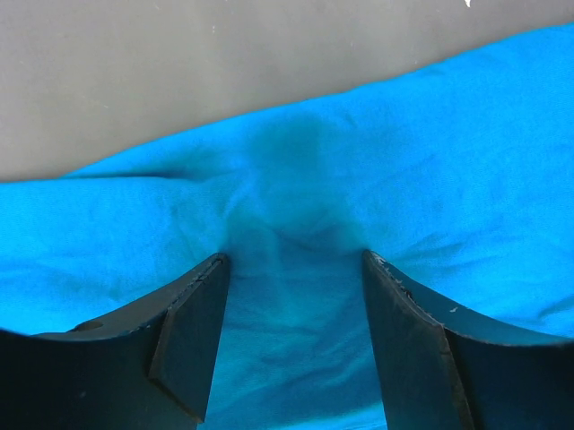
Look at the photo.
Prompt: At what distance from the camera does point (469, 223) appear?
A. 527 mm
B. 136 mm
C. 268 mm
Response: B

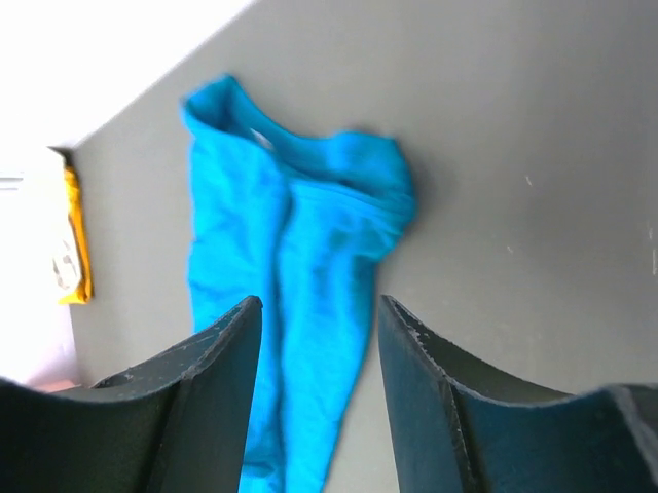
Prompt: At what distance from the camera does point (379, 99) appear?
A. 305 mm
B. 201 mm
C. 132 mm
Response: B

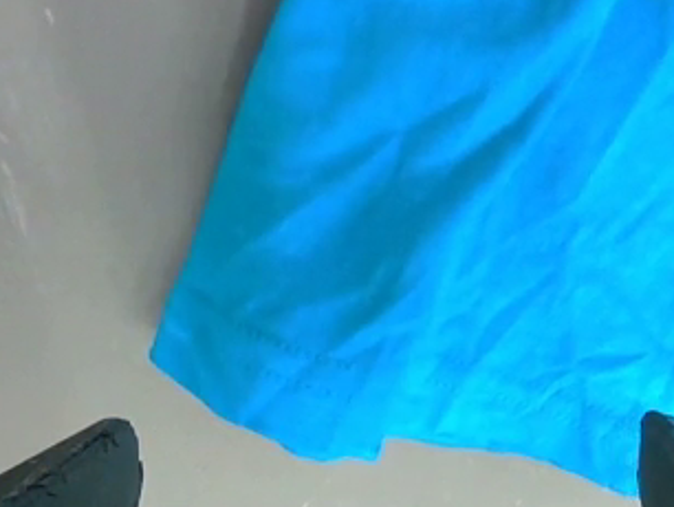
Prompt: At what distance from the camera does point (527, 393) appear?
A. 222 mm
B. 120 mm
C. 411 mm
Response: A

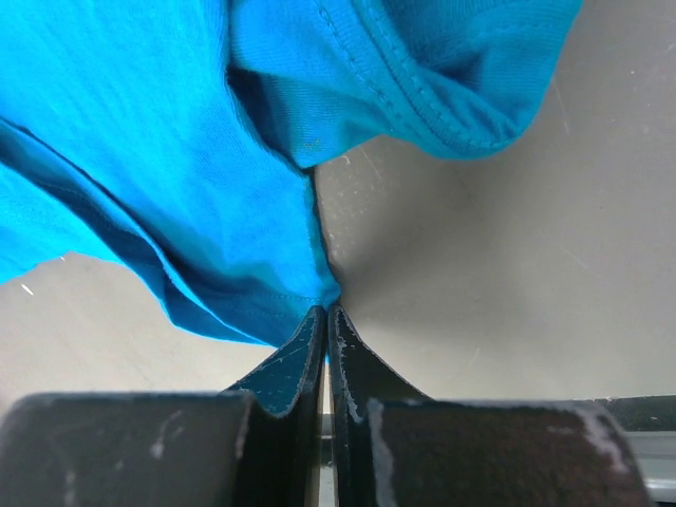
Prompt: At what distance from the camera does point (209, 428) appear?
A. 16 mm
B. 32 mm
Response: B

